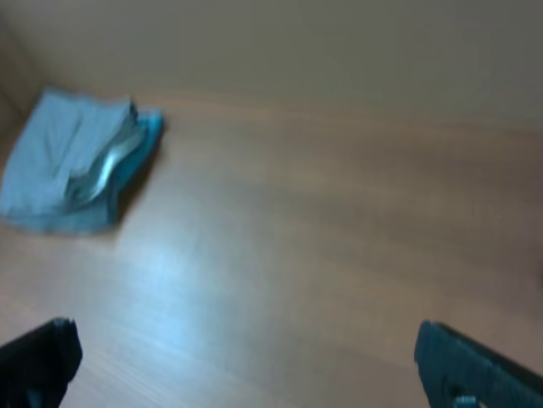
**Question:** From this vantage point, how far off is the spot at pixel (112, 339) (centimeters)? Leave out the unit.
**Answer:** 49

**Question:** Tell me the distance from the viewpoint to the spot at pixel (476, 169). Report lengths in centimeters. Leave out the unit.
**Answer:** 54

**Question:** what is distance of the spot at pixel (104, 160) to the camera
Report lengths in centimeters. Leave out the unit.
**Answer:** 60

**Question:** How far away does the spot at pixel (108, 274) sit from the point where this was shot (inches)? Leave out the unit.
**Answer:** 22

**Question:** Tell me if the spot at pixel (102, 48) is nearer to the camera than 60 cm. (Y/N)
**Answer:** N

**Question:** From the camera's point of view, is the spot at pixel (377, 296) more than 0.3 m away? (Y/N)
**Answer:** Y

